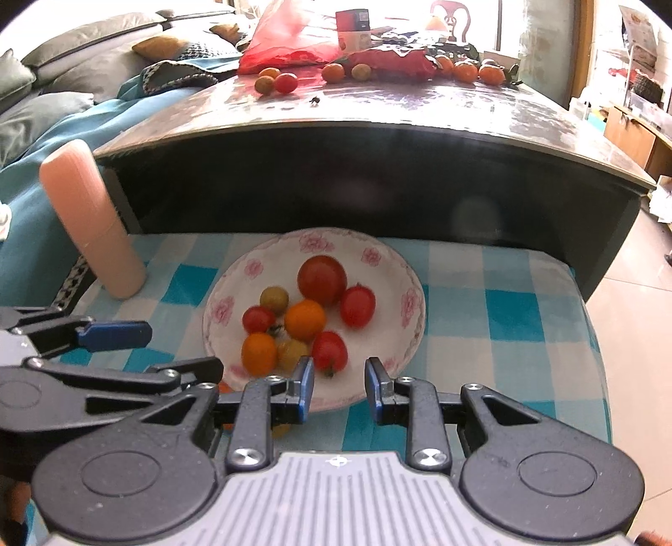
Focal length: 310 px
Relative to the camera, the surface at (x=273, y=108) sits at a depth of 26.6 cm.
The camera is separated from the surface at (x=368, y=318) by 24.7 cm.
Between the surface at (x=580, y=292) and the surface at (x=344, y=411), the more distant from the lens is the surface at (x=580, y=292).
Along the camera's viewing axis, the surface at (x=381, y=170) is 25.8 cm out.
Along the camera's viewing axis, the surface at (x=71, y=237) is 23.0 cm out.
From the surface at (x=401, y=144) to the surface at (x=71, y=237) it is 33.2 cm.
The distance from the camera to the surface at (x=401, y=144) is 23.2 cm.
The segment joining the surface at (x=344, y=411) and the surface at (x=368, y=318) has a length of 7.5 cm.
